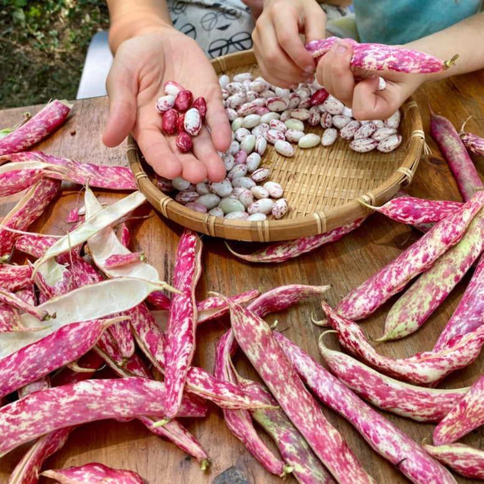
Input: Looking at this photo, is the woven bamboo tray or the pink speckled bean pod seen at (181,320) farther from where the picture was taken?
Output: woven bamboo tray
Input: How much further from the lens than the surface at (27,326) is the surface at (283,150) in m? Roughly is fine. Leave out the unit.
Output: 0.11
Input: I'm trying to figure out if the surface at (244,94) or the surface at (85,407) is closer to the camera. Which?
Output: surface at (85,407)
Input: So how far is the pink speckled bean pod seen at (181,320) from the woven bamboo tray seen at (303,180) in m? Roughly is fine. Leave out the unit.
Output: 0.18
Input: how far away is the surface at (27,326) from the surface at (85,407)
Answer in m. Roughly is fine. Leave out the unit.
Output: 0.08
